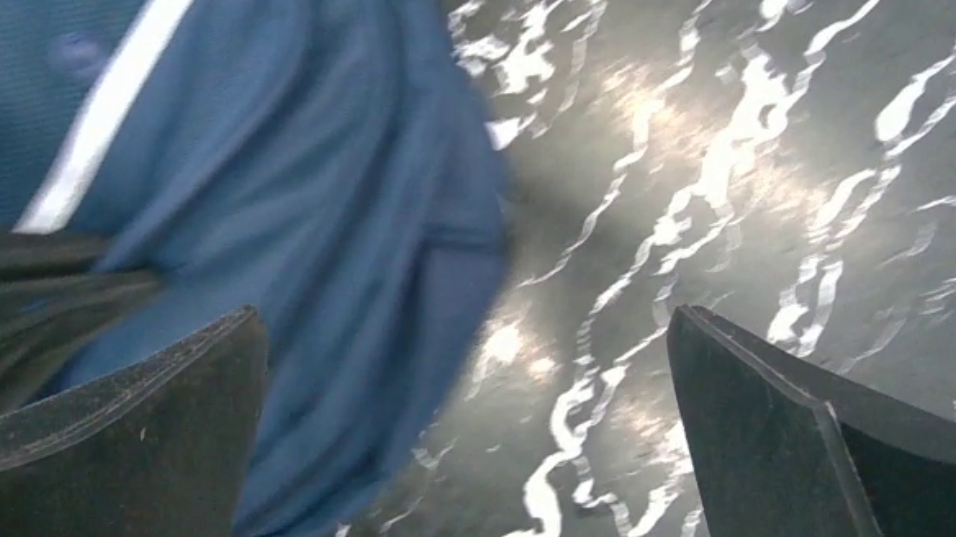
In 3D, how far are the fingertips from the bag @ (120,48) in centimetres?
Measured from the fingertips, the bag @ (120,48) is 14.1 centimeters away.

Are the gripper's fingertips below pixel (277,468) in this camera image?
No.

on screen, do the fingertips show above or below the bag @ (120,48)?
In the 2D image, the fingertips are below the bag @ (120,48).

